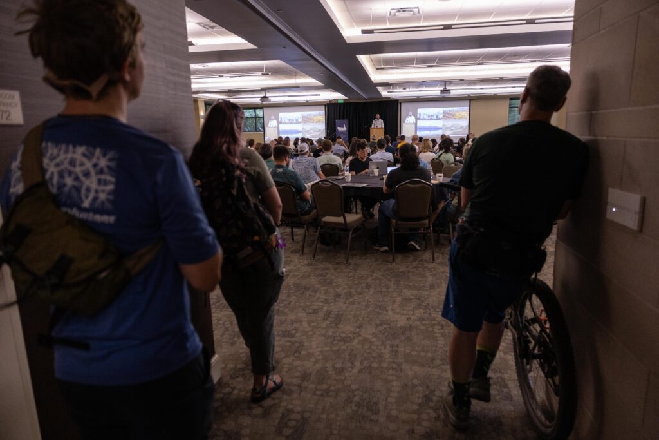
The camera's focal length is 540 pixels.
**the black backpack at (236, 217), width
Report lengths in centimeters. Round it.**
~28 centimeters

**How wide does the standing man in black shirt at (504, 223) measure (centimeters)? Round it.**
~42 centimeters

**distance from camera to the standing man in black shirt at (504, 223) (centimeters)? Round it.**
~267 centimeters

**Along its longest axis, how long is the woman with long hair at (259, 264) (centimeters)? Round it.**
~170 centimeters

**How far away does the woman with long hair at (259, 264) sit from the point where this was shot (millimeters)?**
~3054 millimeters

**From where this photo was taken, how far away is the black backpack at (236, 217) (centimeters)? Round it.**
~281 centimeters

